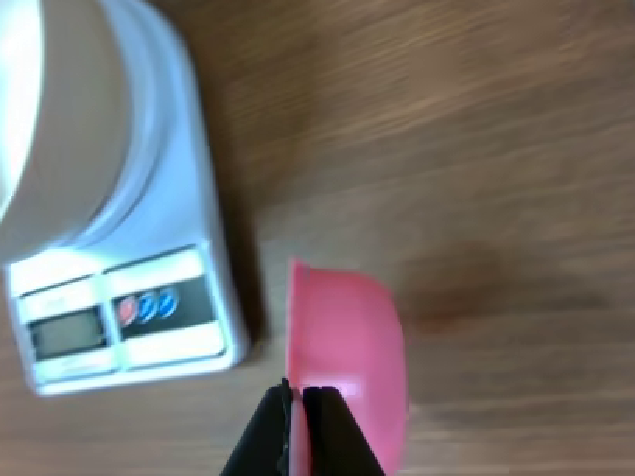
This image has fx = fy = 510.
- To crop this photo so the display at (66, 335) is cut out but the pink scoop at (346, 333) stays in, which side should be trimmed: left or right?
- left
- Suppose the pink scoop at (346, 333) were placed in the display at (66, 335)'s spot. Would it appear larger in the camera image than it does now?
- no
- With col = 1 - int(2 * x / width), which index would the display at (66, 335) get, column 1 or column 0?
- column 1
